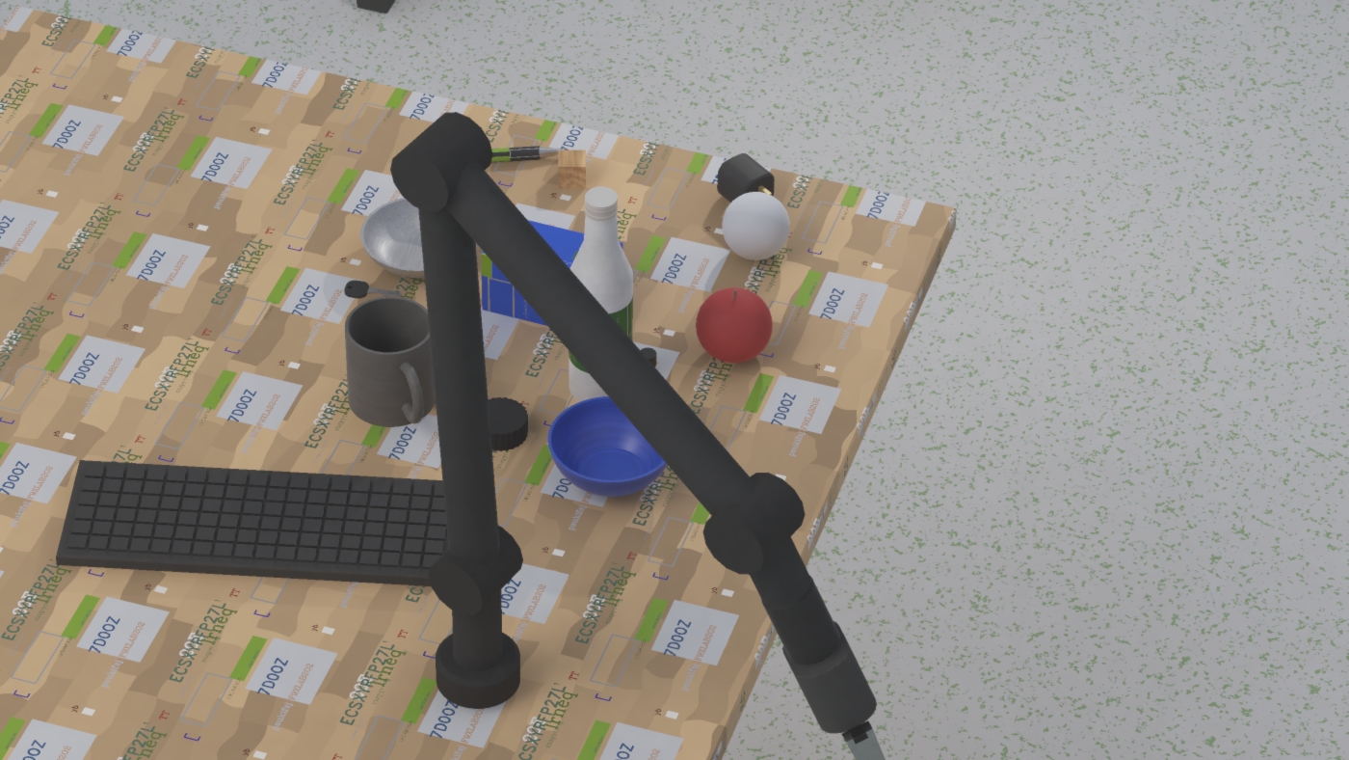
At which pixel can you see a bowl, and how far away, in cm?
(602, 449), 416.4 cm

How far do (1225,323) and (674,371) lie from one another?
4.048 feet

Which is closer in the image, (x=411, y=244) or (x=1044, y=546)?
(x=411, y=244)

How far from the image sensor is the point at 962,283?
5.348 m

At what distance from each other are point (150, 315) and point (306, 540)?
37.2 cm

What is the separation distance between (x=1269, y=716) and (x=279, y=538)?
1.278 meters

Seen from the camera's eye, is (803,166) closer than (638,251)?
No

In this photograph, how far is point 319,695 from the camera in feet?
12.880

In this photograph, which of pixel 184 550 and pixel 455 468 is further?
pixel 184 550

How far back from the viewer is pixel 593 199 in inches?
160.74

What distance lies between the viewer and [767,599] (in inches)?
140.22

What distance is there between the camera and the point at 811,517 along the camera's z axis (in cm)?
410.6

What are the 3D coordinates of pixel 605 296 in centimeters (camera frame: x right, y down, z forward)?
(-6.4, -7.7, 412.6)

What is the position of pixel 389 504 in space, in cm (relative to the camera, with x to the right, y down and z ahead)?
(-26.1, 11.4, 409.0)

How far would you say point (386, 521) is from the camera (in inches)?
160.38

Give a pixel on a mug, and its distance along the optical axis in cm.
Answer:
(389, 362), 413.6 cm

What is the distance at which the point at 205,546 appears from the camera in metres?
4.041

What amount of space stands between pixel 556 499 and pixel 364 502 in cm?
17.8

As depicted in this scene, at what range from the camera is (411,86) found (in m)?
5.620
